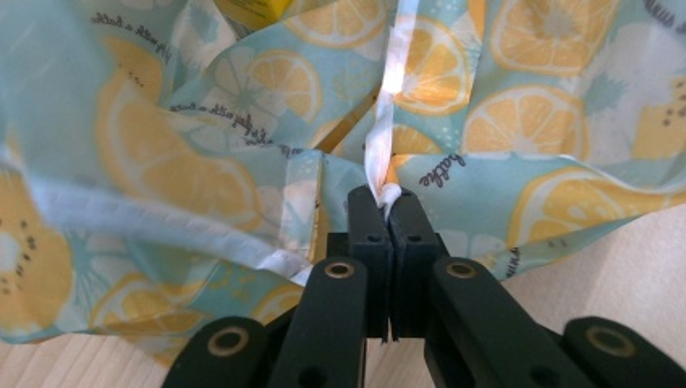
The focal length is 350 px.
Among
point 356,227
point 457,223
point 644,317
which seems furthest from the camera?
point 644,317

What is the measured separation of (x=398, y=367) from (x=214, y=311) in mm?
76

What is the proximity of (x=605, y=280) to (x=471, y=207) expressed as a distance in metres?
0.075

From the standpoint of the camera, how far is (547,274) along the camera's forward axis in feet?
0.457

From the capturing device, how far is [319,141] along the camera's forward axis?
0.137m

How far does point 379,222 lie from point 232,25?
0.126m

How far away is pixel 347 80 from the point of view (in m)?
0.143

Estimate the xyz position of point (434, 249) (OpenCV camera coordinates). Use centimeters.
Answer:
(2.1, 1.3, 7.8)

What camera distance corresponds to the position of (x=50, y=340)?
156mm

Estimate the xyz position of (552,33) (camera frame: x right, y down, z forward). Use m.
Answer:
(0.090, -0.068, 0.148)

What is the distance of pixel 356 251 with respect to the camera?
79 mm

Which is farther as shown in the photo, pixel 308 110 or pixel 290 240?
pixel 308 110

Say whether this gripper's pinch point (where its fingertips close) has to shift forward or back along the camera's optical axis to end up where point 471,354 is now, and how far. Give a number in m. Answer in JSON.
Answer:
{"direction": "back", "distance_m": 0.058}

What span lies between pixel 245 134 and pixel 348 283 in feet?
0.285

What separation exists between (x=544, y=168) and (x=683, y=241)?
8.5 centimetres

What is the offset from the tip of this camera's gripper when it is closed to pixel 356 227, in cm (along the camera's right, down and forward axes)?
(-0.7, 0.2, -2.7)

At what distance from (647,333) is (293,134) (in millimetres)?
156

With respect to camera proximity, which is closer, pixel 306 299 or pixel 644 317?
pixel 306 299

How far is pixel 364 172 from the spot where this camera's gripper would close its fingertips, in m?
0.019

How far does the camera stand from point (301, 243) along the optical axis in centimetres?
11.5

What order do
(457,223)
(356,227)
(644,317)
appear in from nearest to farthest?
(356,227) → (457,223) → (644,317)

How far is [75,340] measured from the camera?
15.6cm

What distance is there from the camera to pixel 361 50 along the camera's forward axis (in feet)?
0.466

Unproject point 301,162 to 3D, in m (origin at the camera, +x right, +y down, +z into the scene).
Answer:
(-0.014, -0.011, 0.126)

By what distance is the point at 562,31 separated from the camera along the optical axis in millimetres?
147

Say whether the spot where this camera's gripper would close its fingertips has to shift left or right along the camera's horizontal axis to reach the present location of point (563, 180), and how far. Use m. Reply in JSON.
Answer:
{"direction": "right", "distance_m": 0.054}
